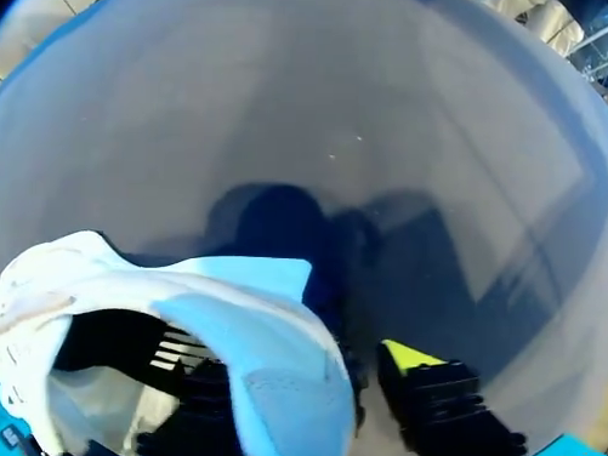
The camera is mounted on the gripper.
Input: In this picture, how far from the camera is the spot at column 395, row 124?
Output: 155mm
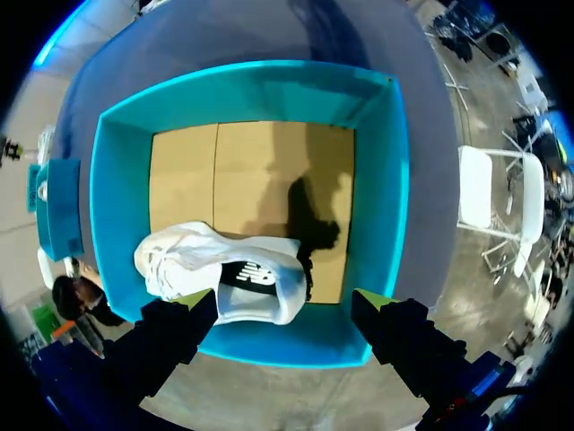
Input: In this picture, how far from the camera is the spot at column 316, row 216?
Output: 273mm
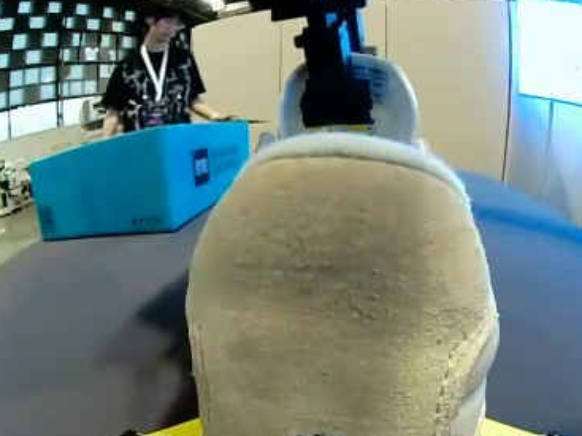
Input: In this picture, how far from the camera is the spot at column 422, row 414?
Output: 57mm
